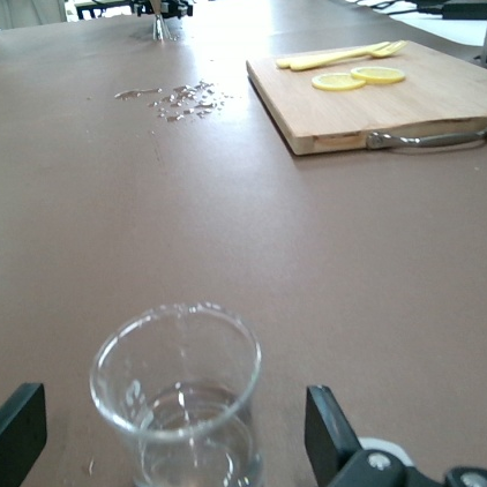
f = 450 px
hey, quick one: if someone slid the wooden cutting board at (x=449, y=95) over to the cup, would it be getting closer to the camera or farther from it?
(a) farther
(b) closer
(b)
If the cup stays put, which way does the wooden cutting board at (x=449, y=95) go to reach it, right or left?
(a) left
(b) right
(a)
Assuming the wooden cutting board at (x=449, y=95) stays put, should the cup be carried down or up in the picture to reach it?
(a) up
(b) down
(a)
